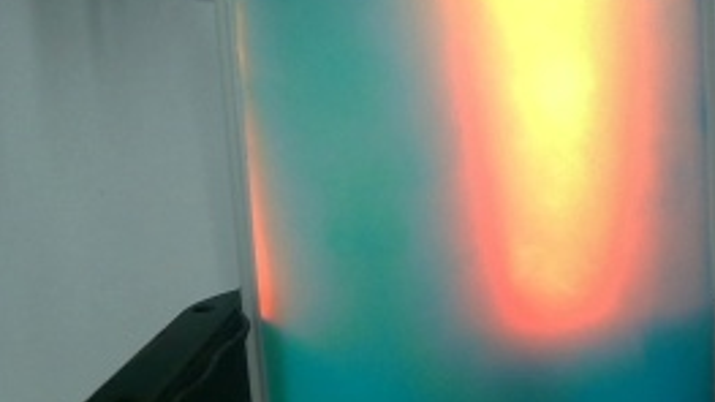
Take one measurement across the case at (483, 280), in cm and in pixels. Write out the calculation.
Actual size ≈ 5.9 cm
Edge pixels: (257, 293), (710, 269)
Size in pixels = sqrt((710 - 257)^2 + (293 - 269)^2) = 454 px
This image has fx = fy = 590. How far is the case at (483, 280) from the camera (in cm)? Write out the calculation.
Distance from the camera = focal length * actual size / size in pixels = 590 * 5.9 / 454 = 7.7 cm
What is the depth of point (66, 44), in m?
0.201
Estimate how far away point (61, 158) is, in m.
0.188
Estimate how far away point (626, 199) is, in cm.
7.6
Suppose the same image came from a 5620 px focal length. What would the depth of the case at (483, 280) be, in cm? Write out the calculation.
Distance from the camera = focal length * actual size / size in pixels = 5620 * 5.9 / 454 = 73.0 cm
